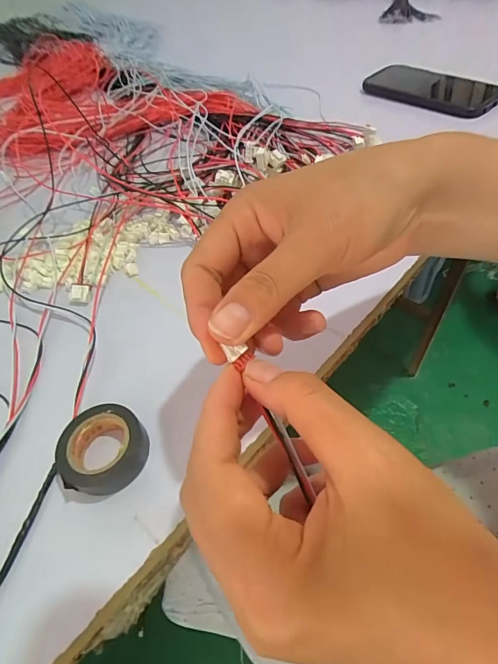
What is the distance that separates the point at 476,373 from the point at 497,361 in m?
0.08

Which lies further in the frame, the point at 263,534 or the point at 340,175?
the point at 340,175

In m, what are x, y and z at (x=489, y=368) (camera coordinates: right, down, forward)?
(0.675, 0.102, 1.067)

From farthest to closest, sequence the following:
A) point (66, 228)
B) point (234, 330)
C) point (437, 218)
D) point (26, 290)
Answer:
point (66, 228), point (26, 290), point (437, 218), point (234, 330)

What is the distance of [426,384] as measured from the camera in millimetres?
1079

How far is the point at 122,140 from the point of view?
510 mm

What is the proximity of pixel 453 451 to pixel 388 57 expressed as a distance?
1333 mm

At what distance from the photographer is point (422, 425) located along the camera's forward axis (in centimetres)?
103.1

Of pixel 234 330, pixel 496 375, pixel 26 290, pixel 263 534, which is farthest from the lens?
pixel 496 375

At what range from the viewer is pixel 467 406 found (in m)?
1.03

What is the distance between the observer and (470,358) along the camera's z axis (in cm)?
107.7

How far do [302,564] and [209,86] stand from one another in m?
0.68

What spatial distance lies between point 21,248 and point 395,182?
1.151ft

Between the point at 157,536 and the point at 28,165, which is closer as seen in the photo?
the point at 157,536

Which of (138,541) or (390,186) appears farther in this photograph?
(138,541)

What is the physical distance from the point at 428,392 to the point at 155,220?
3.143ft

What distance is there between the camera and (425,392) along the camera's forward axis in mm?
1072

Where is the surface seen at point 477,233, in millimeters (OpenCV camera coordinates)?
(127, -55, 211)

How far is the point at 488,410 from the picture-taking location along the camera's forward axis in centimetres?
102.2

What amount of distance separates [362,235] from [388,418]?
39.44 inches

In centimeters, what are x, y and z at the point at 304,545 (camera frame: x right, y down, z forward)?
(1.7, 6.4, 11.5)

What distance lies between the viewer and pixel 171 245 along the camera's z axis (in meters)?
0.36

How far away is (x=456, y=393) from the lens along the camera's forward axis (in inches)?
41.59
